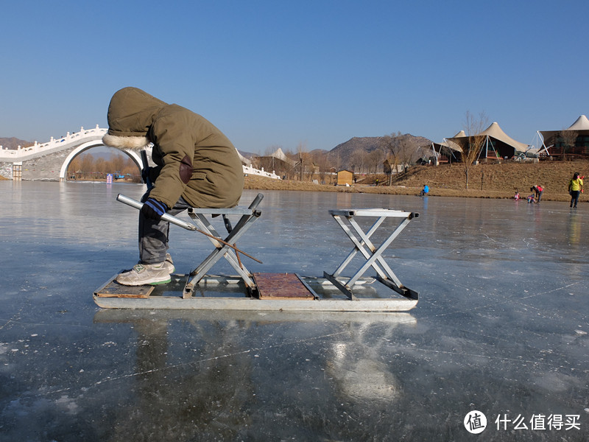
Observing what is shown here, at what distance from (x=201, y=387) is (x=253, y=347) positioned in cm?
55

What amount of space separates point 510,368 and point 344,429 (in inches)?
45.0

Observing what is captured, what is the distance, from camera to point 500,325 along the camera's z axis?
3043 mm

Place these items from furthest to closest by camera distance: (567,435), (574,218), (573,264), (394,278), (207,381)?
(574,218) > (573,264) > (394,278) > (207,381) > (567,435)

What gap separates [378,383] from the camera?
6.85 ft

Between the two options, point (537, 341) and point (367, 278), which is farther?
point (367, 278)

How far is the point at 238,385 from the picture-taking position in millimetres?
2008

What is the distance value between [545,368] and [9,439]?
96.8 inches

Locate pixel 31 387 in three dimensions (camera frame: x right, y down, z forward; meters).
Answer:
(-1.16, 0.73, 1.94)

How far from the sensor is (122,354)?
7.66 feet

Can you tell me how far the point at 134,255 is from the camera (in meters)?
5.40

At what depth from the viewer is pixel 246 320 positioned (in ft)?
9.84

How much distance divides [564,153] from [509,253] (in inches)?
2685

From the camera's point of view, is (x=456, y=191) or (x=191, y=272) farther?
(x=456, y=191)

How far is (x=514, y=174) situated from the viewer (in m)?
56.6

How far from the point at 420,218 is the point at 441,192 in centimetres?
2863

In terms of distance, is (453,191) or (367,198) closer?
(367,198)

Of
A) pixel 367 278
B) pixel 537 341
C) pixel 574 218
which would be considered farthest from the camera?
pixel 574 218

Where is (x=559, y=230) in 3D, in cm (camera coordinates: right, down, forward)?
(609, 23, 1009)

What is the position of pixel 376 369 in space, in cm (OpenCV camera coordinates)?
(42, 76, 225)

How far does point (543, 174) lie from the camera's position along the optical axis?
181 feet

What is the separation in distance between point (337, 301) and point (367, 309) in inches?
9.9

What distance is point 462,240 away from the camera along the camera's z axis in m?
7.80
